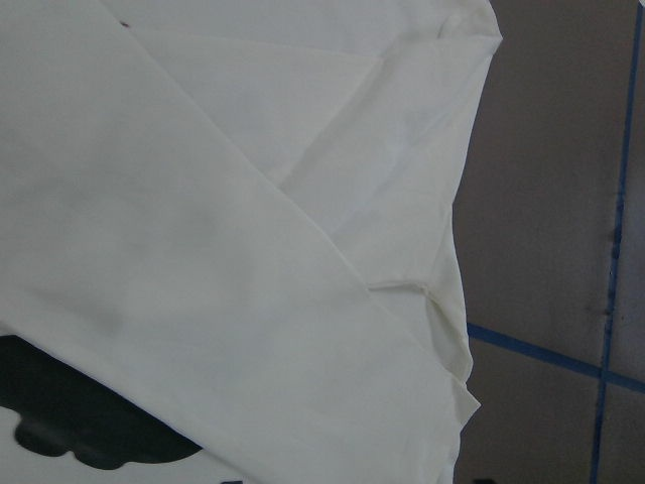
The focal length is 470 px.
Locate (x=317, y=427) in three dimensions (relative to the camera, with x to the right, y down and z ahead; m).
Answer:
(-0.003, 0.104, 0.267)

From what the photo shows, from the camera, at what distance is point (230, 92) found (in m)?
0.26

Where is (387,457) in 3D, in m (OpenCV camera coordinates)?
(0.040, 0.131, 0.289)

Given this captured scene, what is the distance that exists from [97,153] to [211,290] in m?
0.09

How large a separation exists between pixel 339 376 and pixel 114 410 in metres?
0.12

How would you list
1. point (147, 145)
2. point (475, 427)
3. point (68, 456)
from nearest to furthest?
1. point (68, 456)
2. point (147, 145)
3. point (475, 427)

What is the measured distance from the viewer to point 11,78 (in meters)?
0.21

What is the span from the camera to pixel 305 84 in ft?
0.93

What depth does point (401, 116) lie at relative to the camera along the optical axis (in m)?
0.32

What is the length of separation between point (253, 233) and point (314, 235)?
38mm

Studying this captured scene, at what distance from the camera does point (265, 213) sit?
26.2cm

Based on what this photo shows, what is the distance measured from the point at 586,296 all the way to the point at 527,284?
81 millimetres

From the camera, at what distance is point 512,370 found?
357 millimetres

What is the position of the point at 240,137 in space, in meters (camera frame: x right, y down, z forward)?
(-0.046, -0.059, 0.259)

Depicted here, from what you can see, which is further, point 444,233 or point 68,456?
point 444,233

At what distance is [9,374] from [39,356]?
0.01m

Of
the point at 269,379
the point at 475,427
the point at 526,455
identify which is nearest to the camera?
the point at 269,379

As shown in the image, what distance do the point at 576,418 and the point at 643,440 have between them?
0.12m

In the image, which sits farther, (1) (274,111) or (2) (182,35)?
(1) (274,111)

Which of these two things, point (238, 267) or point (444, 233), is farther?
point (444, 233)

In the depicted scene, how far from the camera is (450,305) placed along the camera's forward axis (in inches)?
12.55

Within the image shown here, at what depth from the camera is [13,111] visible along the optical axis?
0.677ft

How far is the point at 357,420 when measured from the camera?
0.28 meters
